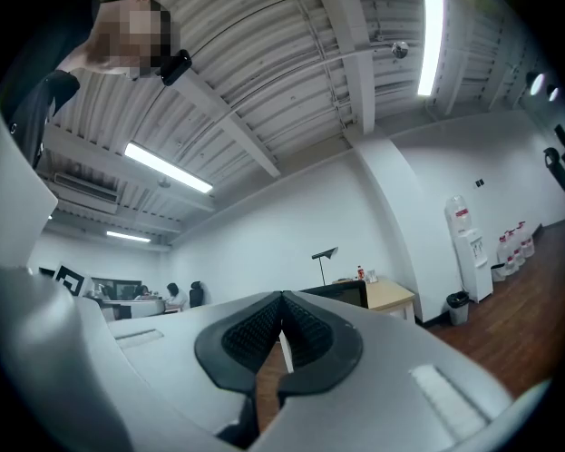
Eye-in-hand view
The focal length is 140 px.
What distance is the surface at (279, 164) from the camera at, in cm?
roughly 253.3 cm
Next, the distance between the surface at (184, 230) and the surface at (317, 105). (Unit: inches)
roughly 180.2 in
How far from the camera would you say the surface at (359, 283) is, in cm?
roughly 66.2 cm
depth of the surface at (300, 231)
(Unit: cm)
roughly 219.2 cm
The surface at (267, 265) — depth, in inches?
roughly 92.4 in
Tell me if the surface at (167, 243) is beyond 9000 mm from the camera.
no
